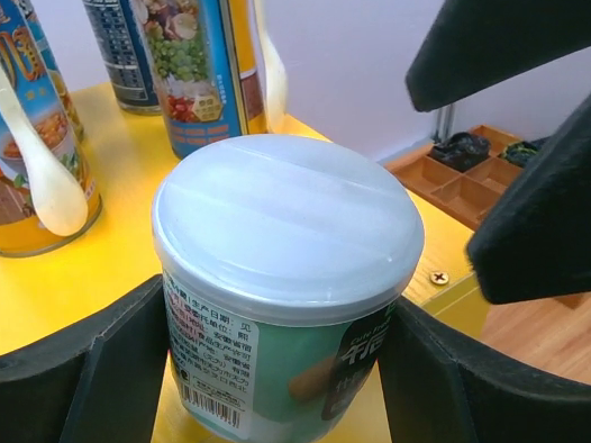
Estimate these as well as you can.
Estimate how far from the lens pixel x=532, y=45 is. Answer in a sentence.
Pixel x=532, y=45 sits about 12.5 cm away.
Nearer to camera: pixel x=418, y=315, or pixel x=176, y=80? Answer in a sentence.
Pixel x=418, y=315 sits closer.
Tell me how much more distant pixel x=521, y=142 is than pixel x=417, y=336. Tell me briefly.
71.5 cm behind.
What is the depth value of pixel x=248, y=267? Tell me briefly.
Around 8.9 cm.
